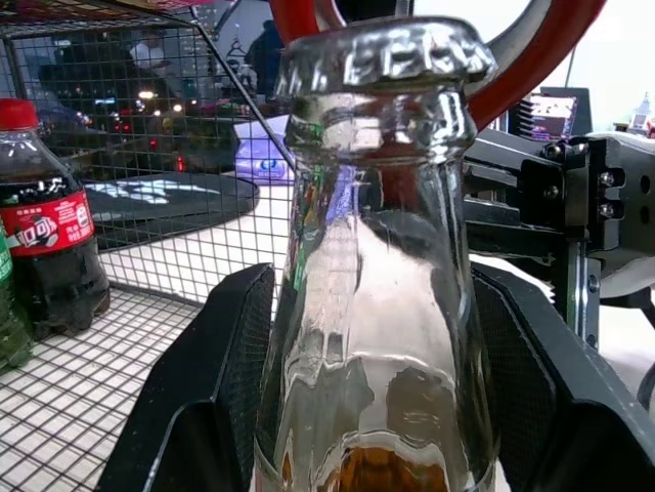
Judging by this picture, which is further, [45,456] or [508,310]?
[45,456]

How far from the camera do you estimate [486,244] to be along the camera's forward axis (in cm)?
13.6

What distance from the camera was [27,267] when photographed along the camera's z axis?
256 millimetres

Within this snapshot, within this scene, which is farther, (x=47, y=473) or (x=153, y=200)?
(x=153, y=200)

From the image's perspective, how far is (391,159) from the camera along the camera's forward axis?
2.68 inches

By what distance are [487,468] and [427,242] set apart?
4.3 cm

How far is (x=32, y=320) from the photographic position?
0.270 meters

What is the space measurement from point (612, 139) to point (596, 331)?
0.206ft

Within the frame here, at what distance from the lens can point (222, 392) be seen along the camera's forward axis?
2.45 inches

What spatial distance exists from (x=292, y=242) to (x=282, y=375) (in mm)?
25

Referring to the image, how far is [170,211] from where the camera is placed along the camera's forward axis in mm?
484

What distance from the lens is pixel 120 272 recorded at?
38.7cm

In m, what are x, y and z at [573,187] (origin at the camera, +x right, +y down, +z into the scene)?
(0.083, -0.020, 0.135)

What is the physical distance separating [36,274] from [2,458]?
112 millimetres

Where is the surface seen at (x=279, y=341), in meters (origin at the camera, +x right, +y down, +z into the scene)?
(-0.009, 0.018, 0.076)

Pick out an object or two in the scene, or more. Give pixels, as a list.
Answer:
- crimped cap (385,56)

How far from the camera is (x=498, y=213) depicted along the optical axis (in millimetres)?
133

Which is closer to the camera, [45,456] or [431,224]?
[431,224]
